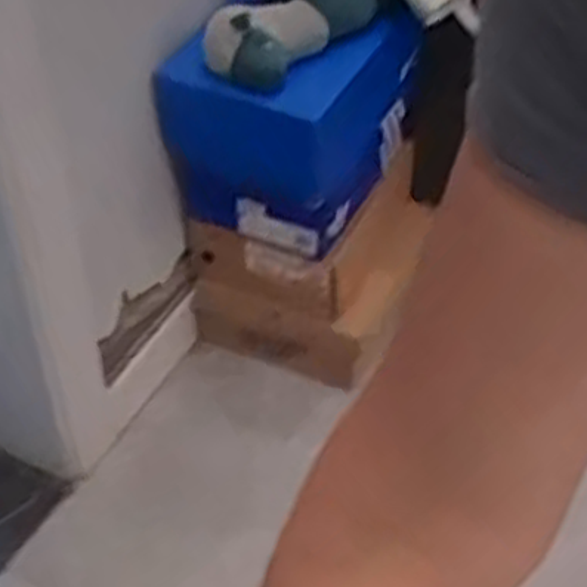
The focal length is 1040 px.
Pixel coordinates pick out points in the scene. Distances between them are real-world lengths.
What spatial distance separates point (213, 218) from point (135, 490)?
1.157 feet

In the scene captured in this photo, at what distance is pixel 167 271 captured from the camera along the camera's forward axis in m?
1.357

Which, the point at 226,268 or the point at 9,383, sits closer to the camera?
the point at 9,383

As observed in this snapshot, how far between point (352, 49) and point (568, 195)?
3.162ft

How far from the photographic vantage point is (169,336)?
1.384m

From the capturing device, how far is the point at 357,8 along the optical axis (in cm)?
120.2

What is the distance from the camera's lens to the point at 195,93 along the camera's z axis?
1190 millimetres

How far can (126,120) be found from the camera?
3.940ft

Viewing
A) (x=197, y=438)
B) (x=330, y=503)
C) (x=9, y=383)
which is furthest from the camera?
(x=197, y=438)

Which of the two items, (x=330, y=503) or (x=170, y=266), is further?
(x=170, y=266)

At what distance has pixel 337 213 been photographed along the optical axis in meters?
1.293

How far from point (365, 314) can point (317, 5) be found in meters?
0.383

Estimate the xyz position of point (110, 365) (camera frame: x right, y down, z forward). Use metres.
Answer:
(-0.221, 0.088, 1.265)

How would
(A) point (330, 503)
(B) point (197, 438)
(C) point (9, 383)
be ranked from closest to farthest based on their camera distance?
(A) point (330, 503) → (C) point (9, 383) → (B) point (197, 438)

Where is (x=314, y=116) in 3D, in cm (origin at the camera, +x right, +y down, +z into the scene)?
(2.3, -19.2, 114.7)

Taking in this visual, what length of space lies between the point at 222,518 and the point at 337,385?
9.28 inches

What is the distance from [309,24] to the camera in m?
1.176

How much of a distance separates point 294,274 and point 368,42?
307 mm

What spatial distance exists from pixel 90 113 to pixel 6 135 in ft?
0.447

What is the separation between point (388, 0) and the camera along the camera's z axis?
1.223m

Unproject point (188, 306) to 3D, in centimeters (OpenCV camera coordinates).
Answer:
(-14.0, 1.8, 140.3)

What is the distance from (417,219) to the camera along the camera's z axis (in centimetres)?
137.4

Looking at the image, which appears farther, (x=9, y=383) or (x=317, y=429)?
(x=317, y=429)
